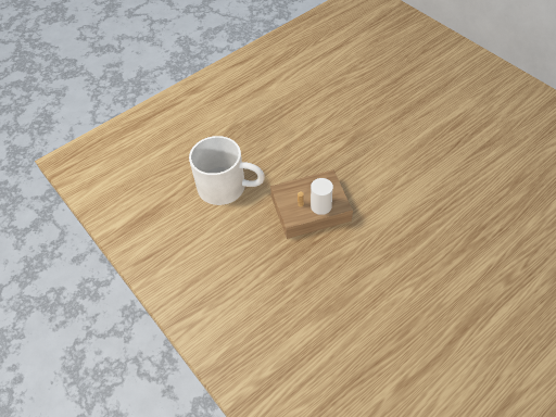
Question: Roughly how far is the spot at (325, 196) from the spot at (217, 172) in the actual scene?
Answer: 214mm.

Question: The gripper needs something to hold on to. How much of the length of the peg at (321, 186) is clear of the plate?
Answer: 48mm.

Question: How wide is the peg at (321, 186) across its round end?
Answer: 32mm.

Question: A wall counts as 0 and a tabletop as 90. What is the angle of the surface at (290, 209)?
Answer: 90 degrees.

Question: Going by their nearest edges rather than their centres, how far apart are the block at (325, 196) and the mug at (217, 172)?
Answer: 13mm.

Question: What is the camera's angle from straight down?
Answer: 36 degrees.

